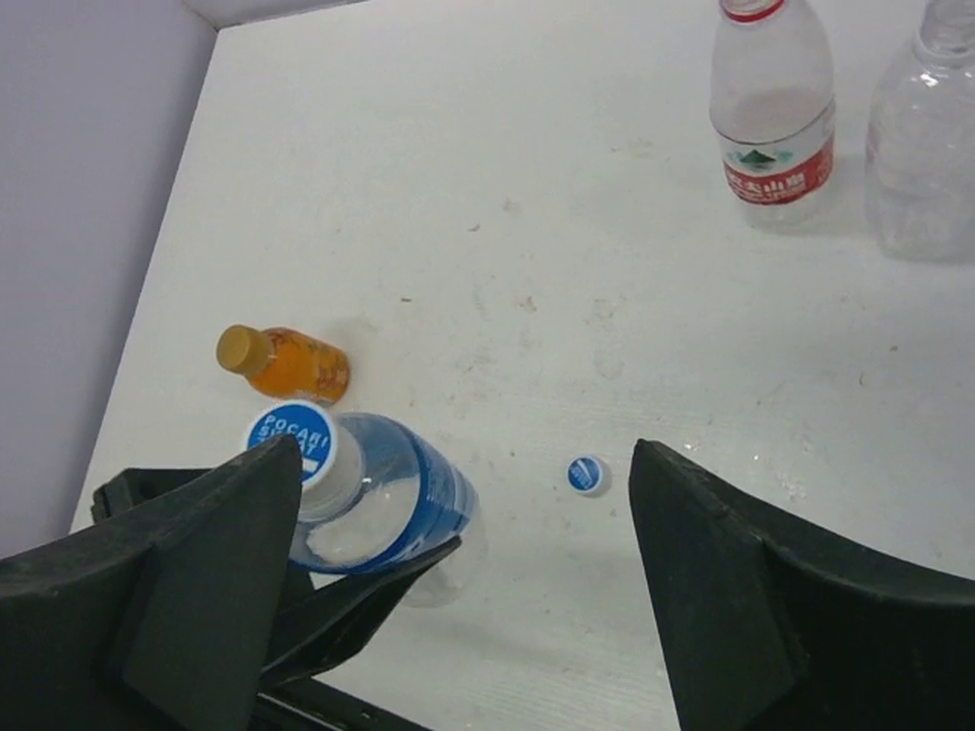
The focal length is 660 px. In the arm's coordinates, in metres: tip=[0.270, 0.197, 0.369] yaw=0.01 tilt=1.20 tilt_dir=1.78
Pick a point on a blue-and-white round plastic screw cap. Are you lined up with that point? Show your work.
Blue-and-white round plastic screw cap: pixel (587, 472)
Spot straight below the gripper: (704, 517)
Error right in the picture ≈ -0.081 m
Error up in the picture ≈ 0.035 m
Picture right, in the arm's axes = (cos(yaw), sin(yaw)) = (cos(0.01), sin(0.01)) = (1.000, 0.010)
Picture up, in the arm's axes = (-sin(yaw), cos(yaw)) = (-0.010, 1.000)
Move = error right * picture right + error up * picture up = -0.081 * (1.000, 0.010) + 0.035 * (-0.010, 1.000) = (-0.081, 0.034) m
Target = tip + move = (0.270, 0.197) + (-0.081, 0.034) = (0.189, 0.231) m
Distance to move = sqrt((-0.081)^2 + 0.034^2) = 0.088 m
Lined up (within 0.02 m)? 0.088 >= 0.02, so no
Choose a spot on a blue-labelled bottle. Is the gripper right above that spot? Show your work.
Blue-labelled bottle: pixel (389, 498)
Spot straight below the gripper: (704, 517)
Error right in the picture ≈ -0.058 m
Error up in the picture ≈ -0.005 m, after correcting for the viewing angle (in raw pixels, the point is above the landing spot)
Picture right, in the arm's axes = (cos(yaw), sin(yaw)) = (cos(0.01), sin(0.01)) = (1.000, 0.010)
Picture up, in the arm's axes = (-sin(yaw), cos(yaw)) = (-0.010, 1.000)
Move = error right * picture right + error up * picture up = -0.058 * (1.000, 0.010) + (-0.005) * (-0.010, 1.000) = (-0.058, -0.006) m
Target = tip + move = (0.270, 0.197) + (-0.058, -0.006) = (0.212, 0.191) m
Distance to move = sqrt((-0.058)^2 + (-0.006)^2) = 0.058 m
Lined up (within 0.02 m)? 0.058 >= 0.02, so no
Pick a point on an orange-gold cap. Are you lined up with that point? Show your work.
Orange-gold cap: pixel (246, 351)
Spot straight below the gripper: (704, 517)
Error right in the picture ≈ -0.331 m
Error up in the picture ≈ 0.136 m
Picture right, in the arm's axes = (cos(yaw), sin(yaw)) = (cos(0.01), sin(0.01)) = (1.000, 0.010)
Picture up, in the arm's axes = (-sin(yaw), cos(yaw)) = (-0.010, 1.000)
Move = error right * picture right + error up * picture up = -0.331 * (1.000, 0.010) + 0.136 * (-0.010, 1.000) = (-0.332, 0.133) m
Target = tip + move = (0.270, 0.197) + (-0.332, 0.133) = (-0.062, 0.330) m
Distance to move = sqrt((-0.332)^2 + 0.133^2) = 0.358 m
Lined up (within 0.02 m)? 0.358 >= 0.02, so no
